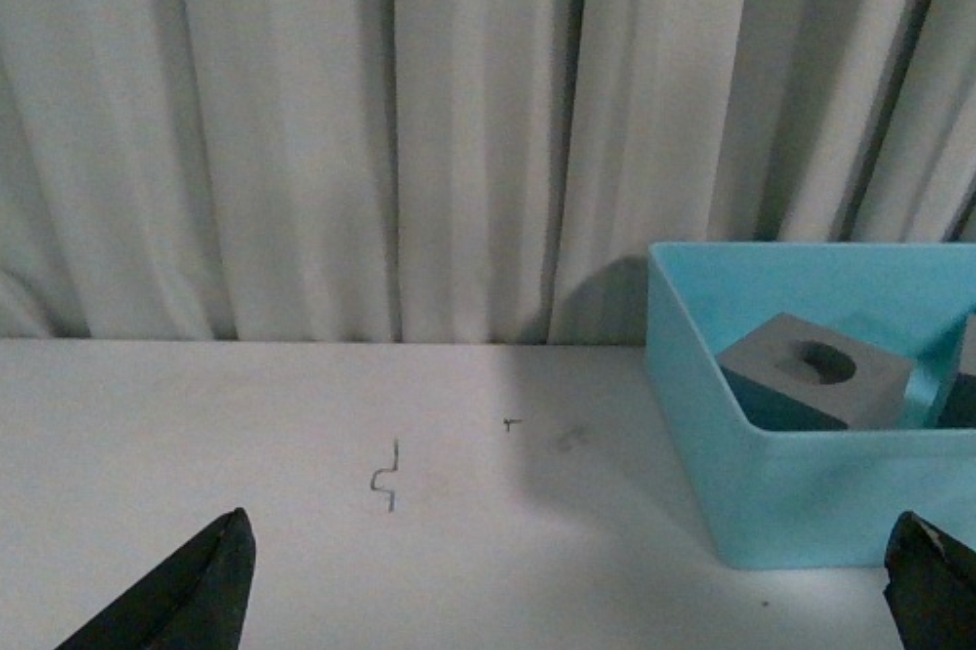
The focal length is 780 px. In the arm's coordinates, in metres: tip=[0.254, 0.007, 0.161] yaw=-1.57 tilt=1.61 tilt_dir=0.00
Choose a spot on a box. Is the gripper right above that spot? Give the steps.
Box: pixel (797, 502)
Where the gripper would land: below the picture
Error right in the picture: about 0.164 m
Error up in the picture: about 0.242 m
Picture right, in the arm's axes = (cos(yaw), sin(yaw)) = (cos(-1.57), sin(-1.57)) = (0.001, -1.000)
Picture up, in the arm's axes = (-sin(yaw), cos(yaw)) = (1.000, 0.001)
Move = error right * picture right + error up * picture up = 0.164 * (0.001, -1.000) + 0.242 * (1.000, 0.001) = (0.242, -0.164) m
New position = tip + move = (0.254, 0.007) + (0.242, -0.164) = (0.496, -0.157) m
Length of the move = sqrt(0.242^2 + (-0.164)^2) = 0.292 m
Lined up (within 0.02 m)? 0.292 >= 0.02, so no
